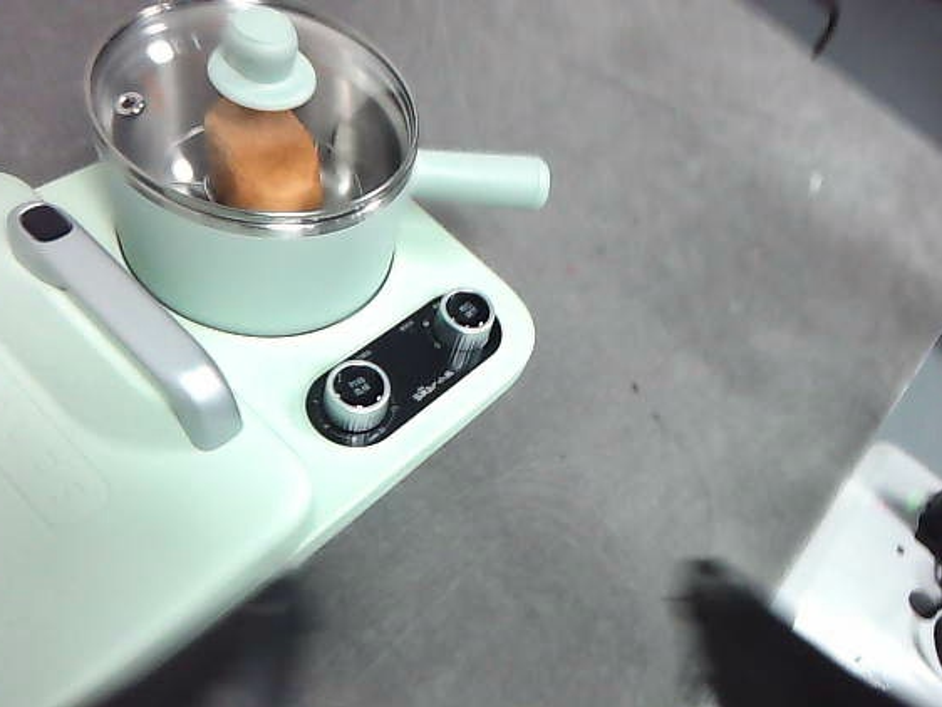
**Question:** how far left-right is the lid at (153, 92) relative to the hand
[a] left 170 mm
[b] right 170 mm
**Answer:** a

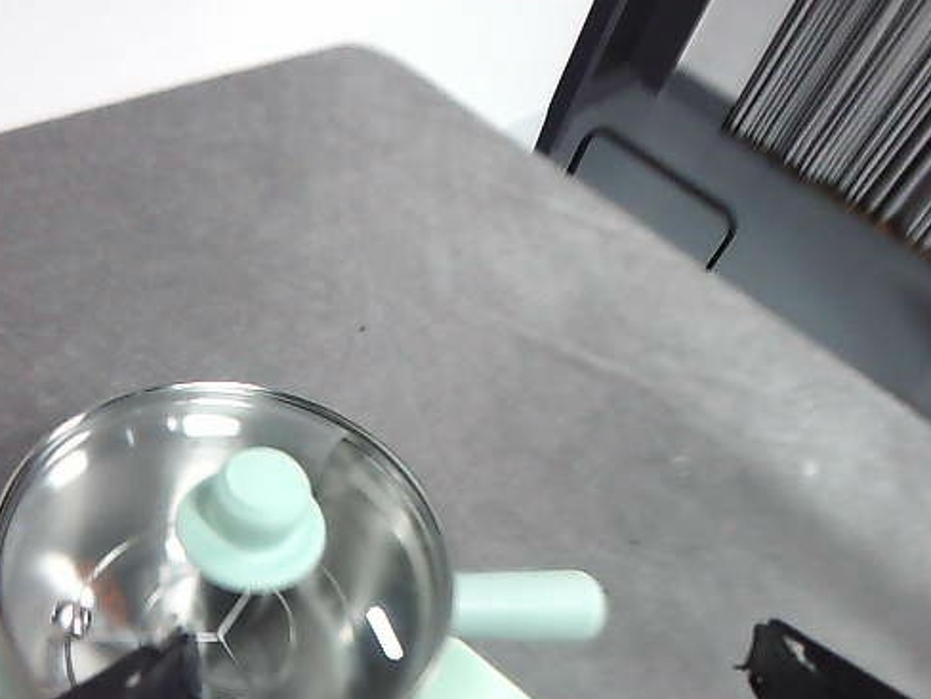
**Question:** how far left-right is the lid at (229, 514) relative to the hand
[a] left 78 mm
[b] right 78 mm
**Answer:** a

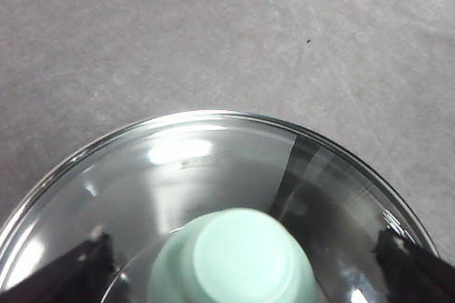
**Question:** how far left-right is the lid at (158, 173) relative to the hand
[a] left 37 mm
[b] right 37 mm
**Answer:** a

